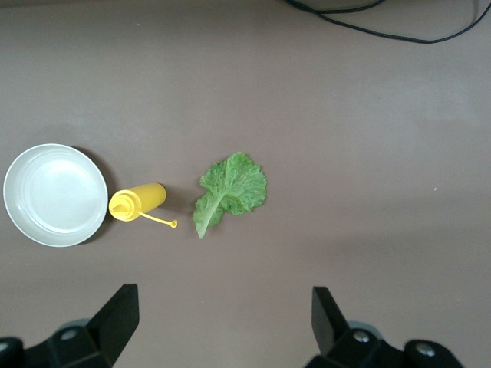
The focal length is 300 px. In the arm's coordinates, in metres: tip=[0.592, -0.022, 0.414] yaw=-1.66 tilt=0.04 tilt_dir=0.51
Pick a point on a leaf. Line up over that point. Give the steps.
Leaf: at (235, 183)
Where the gripper would land: (245, 200)
Offset right in the image: about -0.017 m
Offset up in the image: about 0.031 m
Image right, in the arm's axes = (cos(yaw), sin(yaw)) = (cos(-1.66), sin(-1.66)) = (-0.089, -0.996)
Image up, in the arm's axes = (-sin(yaw), cos(yaw)) = (0.996, -0.089)
Move = offset right * image right + offset up * image up = -0.017 * (-0.089, -0.996) + 0.031 * (0.996, -0.089) = (0.032, 0.014) m
New position = tip + move = (0.592, -0.022) + (0.032, 0.014) = (0.624, -0.008) m
Length of the move = sqrt(0.032^2 + 0.014^2) = 0.035 m
Already lined up (within 0.02 m)? 0.035 >= 0.02, so no
